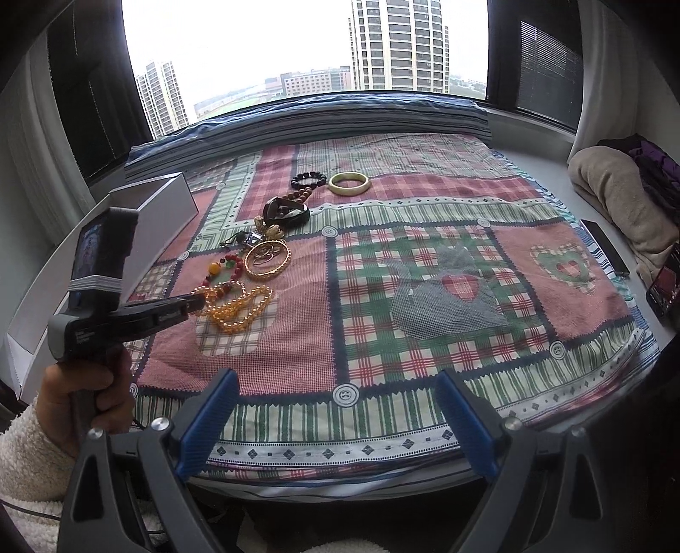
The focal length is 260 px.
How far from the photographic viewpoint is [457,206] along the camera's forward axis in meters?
0.392

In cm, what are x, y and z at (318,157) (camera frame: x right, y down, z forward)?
(-4.0, -31.8, 54.9)

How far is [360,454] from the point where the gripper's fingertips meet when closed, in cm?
10.8

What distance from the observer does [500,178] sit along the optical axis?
458 millimetres

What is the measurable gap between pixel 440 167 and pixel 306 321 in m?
0.450

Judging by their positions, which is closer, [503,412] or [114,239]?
[114,239]

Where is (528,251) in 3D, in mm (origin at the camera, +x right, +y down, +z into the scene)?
(293, -65, 316)

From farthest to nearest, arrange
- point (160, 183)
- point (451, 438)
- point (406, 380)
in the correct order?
1. point (160, 183)
2. point (406, 380)
3. point (451, 438)

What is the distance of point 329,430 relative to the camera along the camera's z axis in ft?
0.655

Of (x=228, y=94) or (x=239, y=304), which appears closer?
(x=239, y=304)

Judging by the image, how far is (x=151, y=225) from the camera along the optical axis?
35.9 centimetres

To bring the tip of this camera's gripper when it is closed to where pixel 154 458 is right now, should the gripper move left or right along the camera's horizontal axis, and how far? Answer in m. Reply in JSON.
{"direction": "left", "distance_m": 0.055}

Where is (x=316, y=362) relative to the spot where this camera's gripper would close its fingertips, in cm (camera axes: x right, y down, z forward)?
(-2.0, 3.0, 11.9)

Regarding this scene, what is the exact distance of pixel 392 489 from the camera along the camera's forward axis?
6.71 inches

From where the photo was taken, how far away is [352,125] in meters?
0.610

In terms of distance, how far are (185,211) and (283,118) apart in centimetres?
38.7

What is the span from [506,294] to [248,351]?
0.304 metres

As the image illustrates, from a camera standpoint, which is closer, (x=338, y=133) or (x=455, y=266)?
(x=455, y=266)

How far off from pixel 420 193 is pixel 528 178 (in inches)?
13.93

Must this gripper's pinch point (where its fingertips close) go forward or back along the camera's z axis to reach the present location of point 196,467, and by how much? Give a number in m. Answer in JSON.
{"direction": "back", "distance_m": 0.064}

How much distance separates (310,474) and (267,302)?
0.194 meters

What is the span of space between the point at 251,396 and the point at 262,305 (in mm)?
110

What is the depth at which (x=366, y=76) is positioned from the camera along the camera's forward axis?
0.613m

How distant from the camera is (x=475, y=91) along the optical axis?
0.614 m

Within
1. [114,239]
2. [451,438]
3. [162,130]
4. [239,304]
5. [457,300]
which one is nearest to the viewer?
[114,239]

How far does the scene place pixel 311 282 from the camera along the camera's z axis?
0.305 m

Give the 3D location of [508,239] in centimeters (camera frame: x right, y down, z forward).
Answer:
(26.7, -8.5, 33.6)
